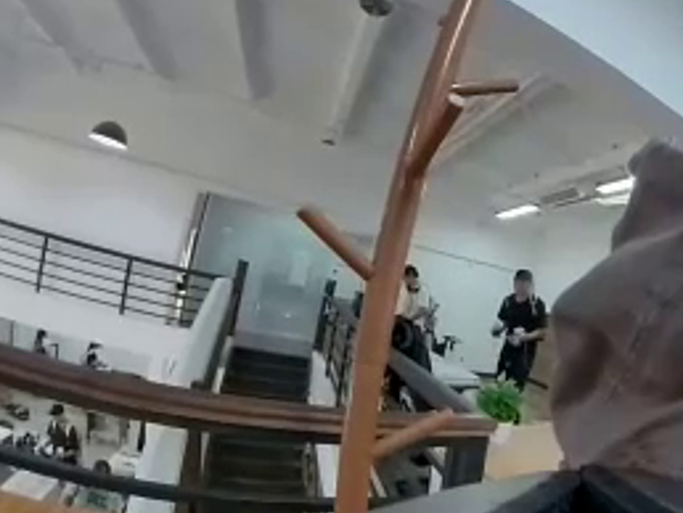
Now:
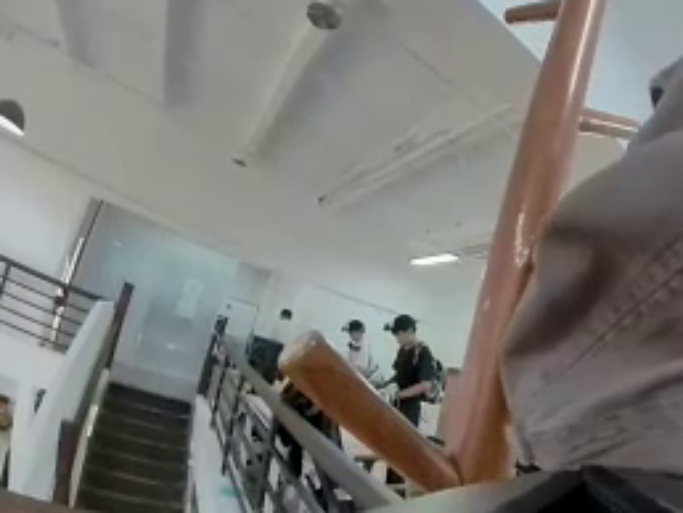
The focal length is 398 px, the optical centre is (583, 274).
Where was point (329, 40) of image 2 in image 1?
[387, 24]
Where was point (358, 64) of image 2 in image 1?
[420, 39]
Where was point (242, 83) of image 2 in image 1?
[319, 72]
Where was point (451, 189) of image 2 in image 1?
[525, 142]
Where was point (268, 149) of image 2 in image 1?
[353, 127]
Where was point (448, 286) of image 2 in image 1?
[533, 236]
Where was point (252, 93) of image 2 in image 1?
[330, 79]
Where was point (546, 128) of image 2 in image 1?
[434, 102]
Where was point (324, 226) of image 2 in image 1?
hidden
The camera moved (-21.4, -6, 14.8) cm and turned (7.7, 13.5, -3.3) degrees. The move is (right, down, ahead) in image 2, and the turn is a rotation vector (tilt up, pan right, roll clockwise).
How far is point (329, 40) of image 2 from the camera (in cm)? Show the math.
In image 1: (387, 24)
Lens distortion: too large to triangulate
Depth by eye ~ 262.9 cm
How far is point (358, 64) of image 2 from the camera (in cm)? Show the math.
In image 1: (420, 39)
Lens distortion: too large to triangulate
Depth by eye ~ 287.7 cm
